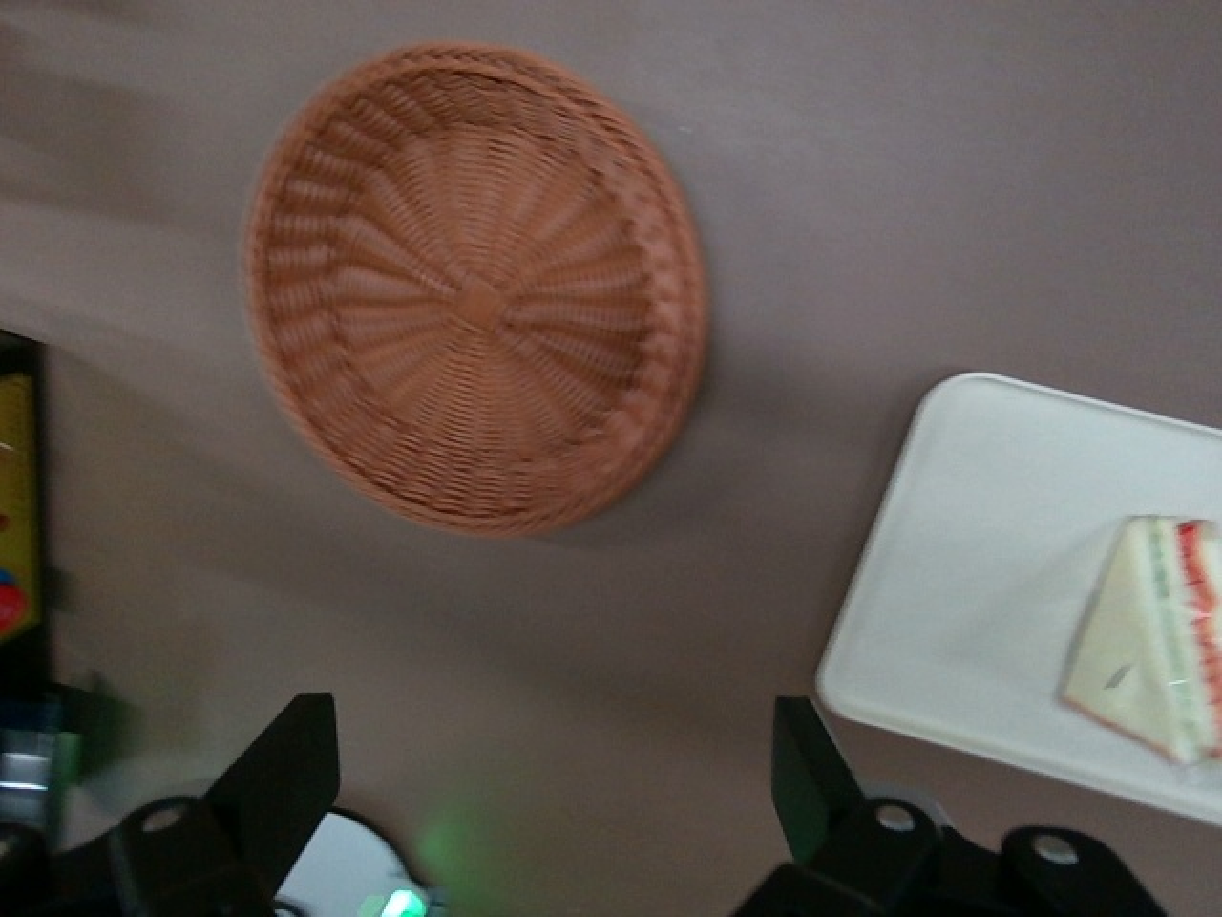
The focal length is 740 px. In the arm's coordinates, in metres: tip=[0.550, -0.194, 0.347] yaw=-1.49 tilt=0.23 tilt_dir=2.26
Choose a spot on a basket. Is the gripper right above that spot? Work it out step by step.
Basket: at (478, 276)
Going straight down, the gripper lands at: (686, 412)
Gap right in the image ≈ -0.140 m
Gap up in the image ≈ 0.078 m
Image right, in the arm's axes = (cos(yaw), sin(yaw)) = (cos(-1.49), sin(-1.49)) = (0.081, -0.997)
Image up, in the arm's axes = (-sin(yaw), cos(yaw)) = (0.997, 0.081)
Move = gap right × image right + gap up × image up = -0.140 × (0.081, -0.997) + 0.078 × (0.997, 0.081) = (0.066, 0.146) m
Target = tip + move = (0.550, -0.194) + (0.066, 0.146) = (0.616, -0.048) m
Distance to move = √(0.066² + 0.146²) = 0.160 m
Lined up (within 0.02 m)? 0.160 ≥ 0.02, so no
